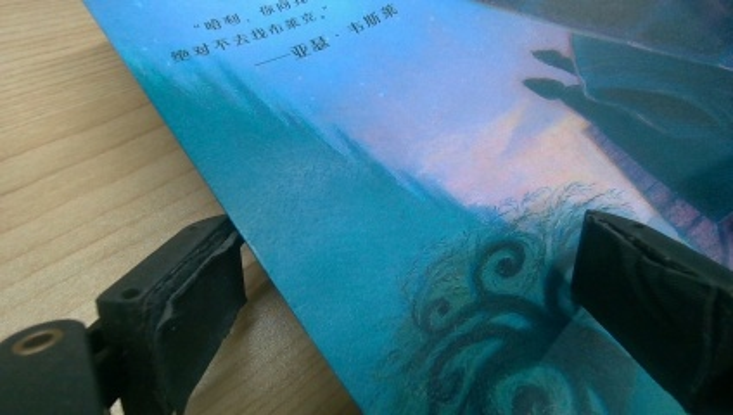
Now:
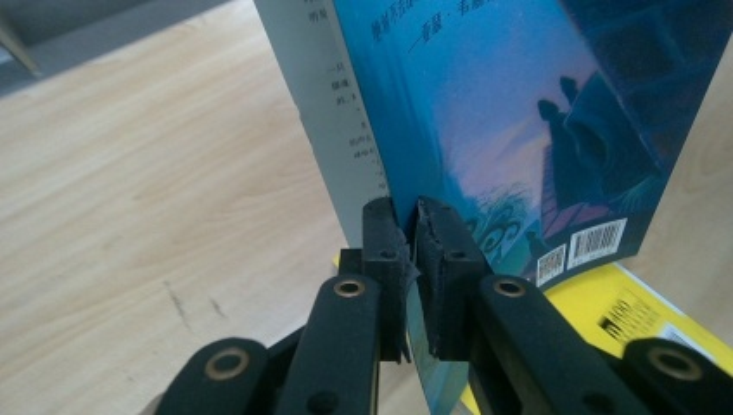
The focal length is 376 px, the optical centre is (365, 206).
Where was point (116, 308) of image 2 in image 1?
out of view
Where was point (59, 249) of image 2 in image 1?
out of view
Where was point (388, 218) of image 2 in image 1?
on the gripper
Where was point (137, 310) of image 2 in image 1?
out of view
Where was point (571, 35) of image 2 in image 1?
moved
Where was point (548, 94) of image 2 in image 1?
moved
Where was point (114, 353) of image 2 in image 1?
out of view
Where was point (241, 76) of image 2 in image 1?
out of view
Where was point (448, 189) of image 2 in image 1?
moved
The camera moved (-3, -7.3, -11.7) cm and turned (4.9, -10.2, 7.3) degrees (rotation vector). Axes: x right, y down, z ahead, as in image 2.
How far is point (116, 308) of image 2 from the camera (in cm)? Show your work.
Same point in image 1: out of view, so can't triangulate
Depth ≈ 25.2 cm
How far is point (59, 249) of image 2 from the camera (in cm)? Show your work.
Same point in image 1: out of view, so can't triangulate
Depth ≈ 27.2 cm
